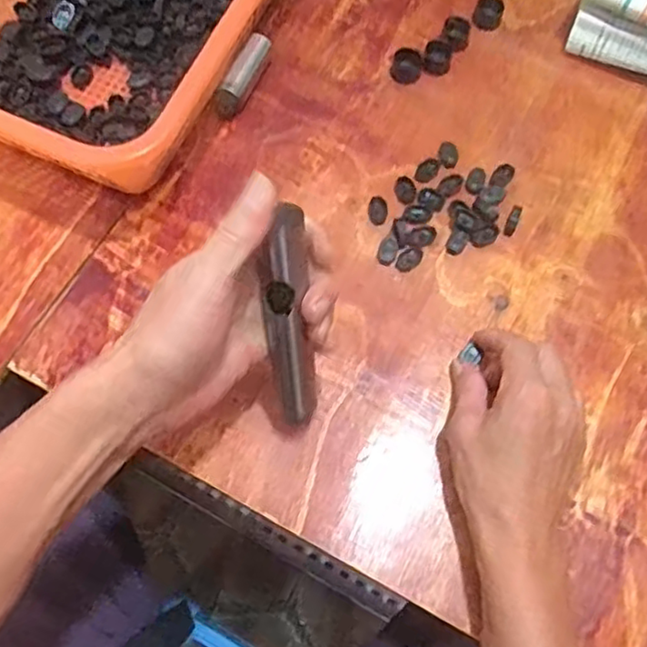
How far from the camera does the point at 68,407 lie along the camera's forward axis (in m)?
0.321

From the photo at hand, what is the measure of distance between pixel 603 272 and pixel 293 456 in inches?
10.64

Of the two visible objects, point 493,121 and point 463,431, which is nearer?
point 463,431

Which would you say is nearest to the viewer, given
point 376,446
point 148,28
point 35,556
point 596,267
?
point 35,556

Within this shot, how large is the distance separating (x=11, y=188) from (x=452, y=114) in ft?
1.176

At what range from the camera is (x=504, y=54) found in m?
0.563

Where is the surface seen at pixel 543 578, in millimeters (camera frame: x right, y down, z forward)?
(124, 143, 368)

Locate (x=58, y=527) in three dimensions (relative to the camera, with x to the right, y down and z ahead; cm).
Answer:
(-13.6, 10.5, 33.6)

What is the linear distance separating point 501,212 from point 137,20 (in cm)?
34.4

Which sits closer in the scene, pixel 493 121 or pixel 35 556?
pixel 35 556

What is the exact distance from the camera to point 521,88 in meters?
0.551

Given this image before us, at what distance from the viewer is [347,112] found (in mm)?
542

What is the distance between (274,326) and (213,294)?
0.064m

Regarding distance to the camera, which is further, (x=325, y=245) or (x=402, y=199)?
(x=402, y=199)

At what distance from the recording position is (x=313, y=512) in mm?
426

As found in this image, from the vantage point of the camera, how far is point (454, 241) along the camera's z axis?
19.65 inches

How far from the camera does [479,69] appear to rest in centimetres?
55.5

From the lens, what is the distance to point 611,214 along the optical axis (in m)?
0.511

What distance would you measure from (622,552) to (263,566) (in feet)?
2.310

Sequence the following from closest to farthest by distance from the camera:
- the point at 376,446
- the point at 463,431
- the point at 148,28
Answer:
the point at 463,431 → the point at 376,446 → the point at 148,28

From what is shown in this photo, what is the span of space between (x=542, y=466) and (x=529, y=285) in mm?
159

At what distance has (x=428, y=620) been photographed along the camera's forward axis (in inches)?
20.61

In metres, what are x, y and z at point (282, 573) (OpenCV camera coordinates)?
(-0.064, 0.389, 1.017)
